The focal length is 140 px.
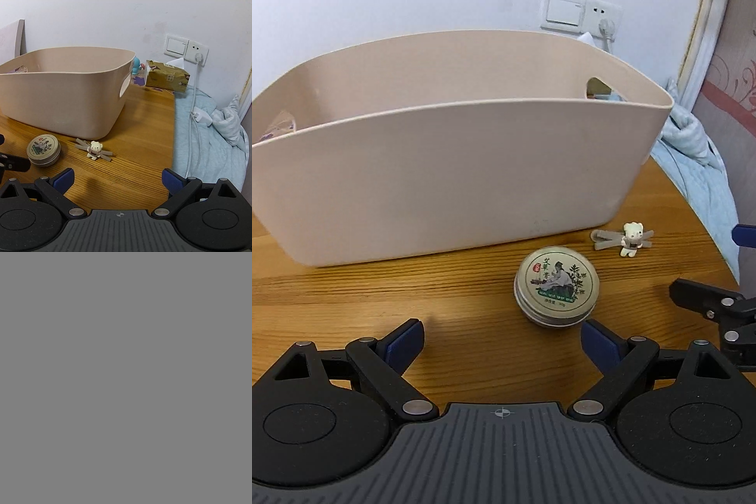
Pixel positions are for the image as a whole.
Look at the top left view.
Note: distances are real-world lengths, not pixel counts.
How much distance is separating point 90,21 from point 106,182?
0.631 m

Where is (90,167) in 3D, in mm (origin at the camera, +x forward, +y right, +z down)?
(195, -50, 58)

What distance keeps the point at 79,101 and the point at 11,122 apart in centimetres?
21.3

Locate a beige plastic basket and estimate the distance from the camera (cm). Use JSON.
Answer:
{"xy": [59, 101], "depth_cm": 17.5}

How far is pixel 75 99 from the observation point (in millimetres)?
171

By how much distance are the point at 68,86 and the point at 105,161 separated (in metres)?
0.116

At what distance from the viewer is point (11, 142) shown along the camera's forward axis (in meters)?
0.207

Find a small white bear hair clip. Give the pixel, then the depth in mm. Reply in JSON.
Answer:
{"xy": [94, 149], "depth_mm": 198}

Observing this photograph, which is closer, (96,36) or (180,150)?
(180,150)

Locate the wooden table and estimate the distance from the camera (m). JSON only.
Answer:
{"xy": [141, 155], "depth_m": 0.223}

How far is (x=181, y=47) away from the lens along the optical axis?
476mm

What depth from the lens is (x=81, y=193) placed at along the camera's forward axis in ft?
0.534

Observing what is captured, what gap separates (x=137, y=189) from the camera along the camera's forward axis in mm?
177

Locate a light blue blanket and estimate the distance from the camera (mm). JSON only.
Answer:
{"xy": [208, 135], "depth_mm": 383}

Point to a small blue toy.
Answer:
[137,65]

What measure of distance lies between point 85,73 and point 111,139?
0.126 metres

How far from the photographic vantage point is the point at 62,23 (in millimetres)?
518

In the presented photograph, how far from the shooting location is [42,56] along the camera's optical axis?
331mm

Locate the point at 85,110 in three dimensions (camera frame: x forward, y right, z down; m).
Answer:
(0.182, -0.052, -0.020)

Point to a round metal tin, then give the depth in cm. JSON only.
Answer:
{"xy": [44, 150], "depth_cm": 17.8}

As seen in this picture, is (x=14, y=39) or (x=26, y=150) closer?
(x=26, y=150)

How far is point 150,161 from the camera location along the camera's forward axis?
8.53 inches

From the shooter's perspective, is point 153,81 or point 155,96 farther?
point 153,81
